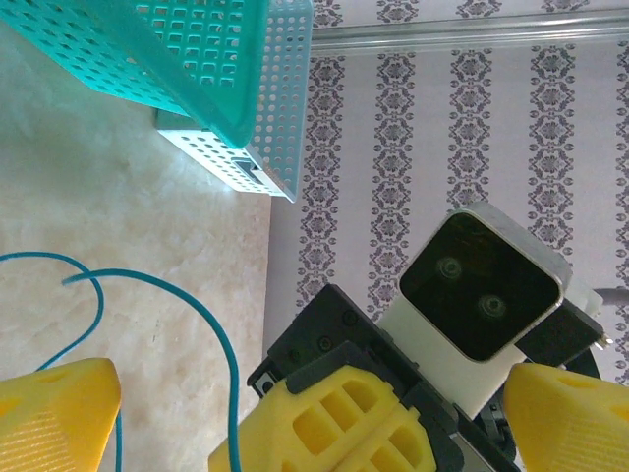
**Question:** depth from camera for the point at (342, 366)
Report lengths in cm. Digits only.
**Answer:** 12.4

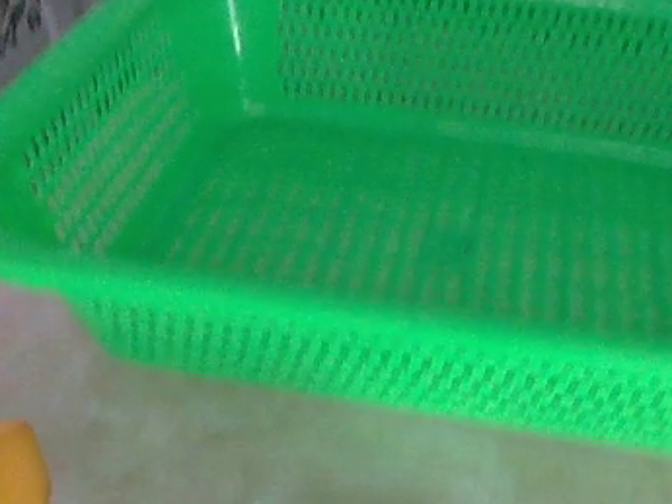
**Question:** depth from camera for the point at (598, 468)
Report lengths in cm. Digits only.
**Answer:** 30.1

